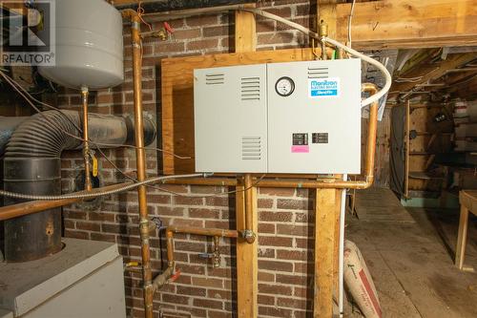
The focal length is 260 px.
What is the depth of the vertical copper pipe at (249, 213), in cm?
131.3
